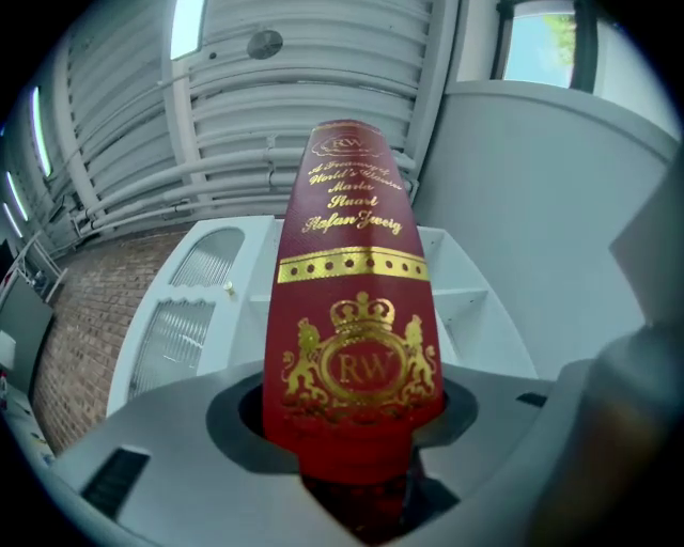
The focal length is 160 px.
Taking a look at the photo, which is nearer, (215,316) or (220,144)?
(215,316)

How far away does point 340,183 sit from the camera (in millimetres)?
76

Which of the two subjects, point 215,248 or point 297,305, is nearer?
point 297,305

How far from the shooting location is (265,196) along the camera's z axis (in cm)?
100.8

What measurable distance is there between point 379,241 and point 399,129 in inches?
62.22

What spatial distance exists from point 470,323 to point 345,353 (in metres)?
0.634

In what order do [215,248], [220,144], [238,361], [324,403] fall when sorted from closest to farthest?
[324,403], [238,361], [215,248], [220,144]

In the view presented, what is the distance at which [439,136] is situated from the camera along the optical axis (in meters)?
0.844

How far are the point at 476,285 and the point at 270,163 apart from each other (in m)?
1.261

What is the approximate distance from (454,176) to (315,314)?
1.234 m

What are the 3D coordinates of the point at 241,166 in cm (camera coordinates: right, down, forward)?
(-65.7, -70.2, 82.7)

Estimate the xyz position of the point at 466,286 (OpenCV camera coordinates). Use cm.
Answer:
(44.9, 4.6, 50.0)

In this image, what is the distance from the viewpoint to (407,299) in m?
0.063

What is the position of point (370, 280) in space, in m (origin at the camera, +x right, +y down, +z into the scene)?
(0.011, 0.002, 0.061)

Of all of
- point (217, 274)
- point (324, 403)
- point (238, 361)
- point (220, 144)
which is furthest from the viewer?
point (220, 144)

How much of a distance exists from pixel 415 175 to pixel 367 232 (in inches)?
55.96

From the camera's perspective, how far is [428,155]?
101.2cm

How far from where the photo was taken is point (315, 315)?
60 mm

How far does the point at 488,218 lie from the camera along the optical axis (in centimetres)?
64.6

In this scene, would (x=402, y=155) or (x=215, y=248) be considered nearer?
(x=215, y=248)

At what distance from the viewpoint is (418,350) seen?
58mm

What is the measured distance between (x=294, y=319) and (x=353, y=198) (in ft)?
0.199

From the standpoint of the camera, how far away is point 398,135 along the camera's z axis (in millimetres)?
1054
